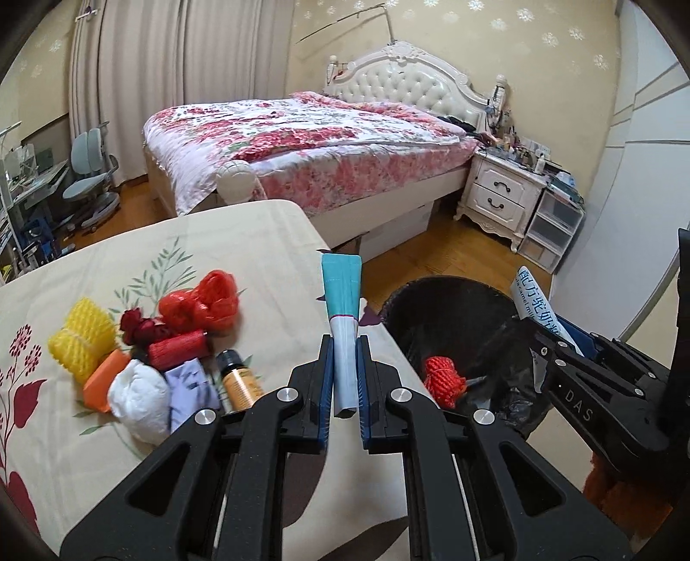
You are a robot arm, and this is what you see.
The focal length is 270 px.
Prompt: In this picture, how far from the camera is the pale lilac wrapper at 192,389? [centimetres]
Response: Roughly 14.6 cm.

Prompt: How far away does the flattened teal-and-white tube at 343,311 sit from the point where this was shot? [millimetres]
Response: Looks like 129 mm.

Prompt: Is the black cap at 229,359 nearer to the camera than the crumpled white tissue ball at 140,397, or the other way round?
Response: The nearer one is the crumpled white tissue ball.

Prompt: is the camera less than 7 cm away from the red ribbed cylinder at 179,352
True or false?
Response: false

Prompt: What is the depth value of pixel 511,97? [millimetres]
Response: Its depth is about 1417 mm.

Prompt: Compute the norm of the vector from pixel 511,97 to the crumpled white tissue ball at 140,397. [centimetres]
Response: 243.3 cm or so.

